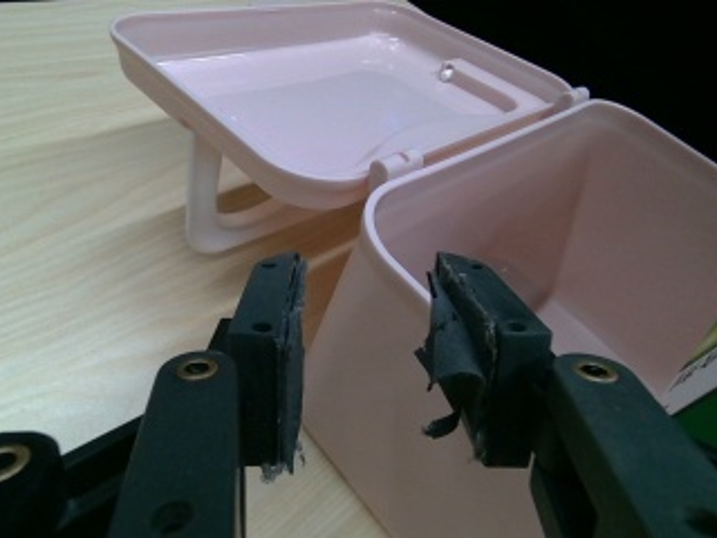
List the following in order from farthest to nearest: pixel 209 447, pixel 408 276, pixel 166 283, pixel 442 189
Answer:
pixel 166 283 → pixel 442 189 → pixel 408 276 → pixel 209 447

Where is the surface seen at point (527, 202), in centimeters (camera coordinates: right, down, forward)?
(9.8, -3.9, 29.1)

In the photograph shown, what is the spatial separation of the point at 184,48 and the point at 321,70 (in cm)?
8.1

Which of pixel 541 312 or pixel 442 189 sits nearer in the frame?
pixel 442 189

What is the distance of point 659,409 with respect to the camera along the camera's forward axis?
6.5 cm

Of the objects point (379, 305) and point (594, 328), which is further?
point (594, 328)

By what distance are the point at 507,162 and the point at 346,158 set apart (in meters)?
0.07

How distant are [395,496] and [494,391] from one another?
134mm

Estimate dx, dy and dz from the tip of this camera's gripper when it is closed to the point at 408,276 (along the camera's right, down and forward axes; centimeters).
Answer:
(1.1, -0.5, 1.3)

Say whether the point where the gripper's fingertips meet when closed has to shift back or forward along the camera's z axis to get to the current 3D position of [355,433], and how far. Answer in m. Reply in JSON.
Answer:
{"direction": "forward", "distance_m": 0.083}

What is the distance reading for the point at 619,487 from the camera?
53 mm

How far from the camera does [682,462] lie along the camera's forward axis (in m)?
0.06

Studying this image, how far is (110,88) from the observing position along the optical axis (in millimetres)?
350

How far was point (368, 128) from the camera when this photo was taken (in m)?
0.25

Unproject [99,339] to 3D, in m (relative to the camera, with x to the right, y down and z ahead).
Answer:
(-0.125, 0.034, 0.226)

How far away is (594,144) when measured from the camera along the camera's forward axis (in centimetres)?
28.5

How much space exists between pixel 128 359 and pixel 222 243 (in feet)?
0.26

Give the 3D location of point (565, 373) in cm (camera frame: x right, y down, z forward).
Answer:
(3.0, 1.5, 7.2)

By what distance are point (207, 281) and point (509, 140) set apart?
0.17 metres

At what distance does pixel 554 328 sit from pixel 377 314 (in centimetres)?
21.2

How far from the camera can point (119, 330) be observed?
232 millimetres

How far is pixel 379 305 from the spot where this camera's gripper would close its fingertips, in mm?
40

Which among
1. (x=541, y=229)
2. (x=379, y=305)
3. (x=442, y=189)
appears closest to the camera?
(x=379, y=305)

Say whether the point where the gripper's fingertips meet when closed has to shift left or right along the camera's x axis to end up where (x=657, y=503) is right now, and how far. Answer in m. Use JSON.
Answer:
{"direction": "right", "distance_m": 0.028}

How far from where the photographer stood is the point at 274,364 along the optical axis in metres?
0.08

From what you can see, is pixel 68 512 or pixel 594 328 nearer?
pixel 68 512

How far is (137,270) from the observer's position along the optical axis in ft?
0.85
